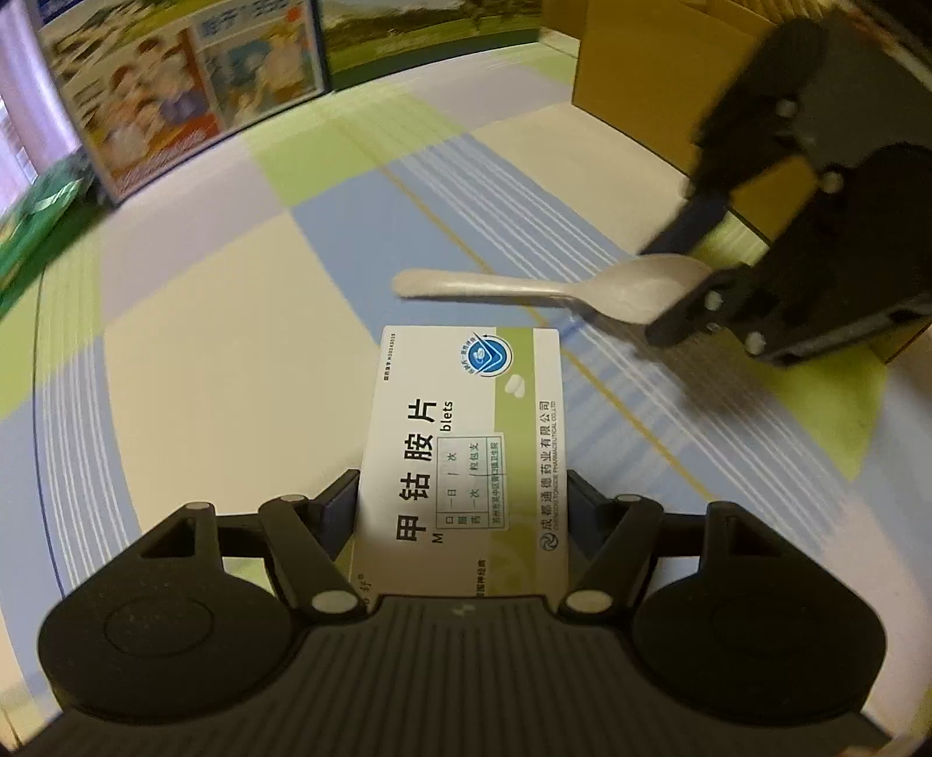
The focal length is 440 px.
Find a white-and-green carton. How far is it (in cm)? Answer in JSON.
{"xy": [461, 510], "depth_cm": 13.6}
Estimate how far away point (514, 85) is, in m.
0.325
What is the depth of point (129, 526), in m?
0.146
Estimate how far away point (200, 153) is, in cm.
27.4
